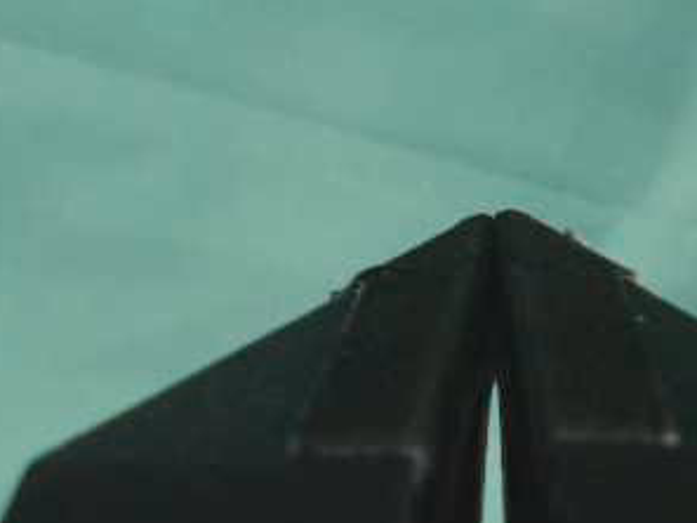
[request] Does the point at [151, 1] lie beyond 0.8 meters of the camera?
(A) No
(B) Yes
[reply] (A) No
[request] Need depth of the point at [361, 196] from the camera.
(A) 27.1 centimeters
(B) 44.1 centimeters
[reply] (B) 44.1 centimeters
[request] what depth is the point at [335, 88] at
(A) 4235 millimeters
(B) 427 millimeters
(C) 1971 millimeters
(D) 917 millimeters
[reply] (B) 427 millimeters
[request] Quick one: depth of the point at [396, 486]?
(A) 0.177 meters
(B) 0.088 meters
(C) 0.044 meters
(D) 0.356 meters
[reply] (B) 0.088 meters
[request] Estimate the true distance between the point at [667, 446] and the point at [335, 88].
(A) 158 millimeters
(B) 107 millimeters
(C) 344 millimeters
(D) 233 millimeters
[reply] (C) 344 millimeters
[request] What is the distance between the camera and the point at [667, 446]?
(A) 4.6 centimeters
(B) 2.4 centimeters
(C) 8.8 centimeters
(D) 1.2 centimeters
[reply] (C) 8.8 centimeters
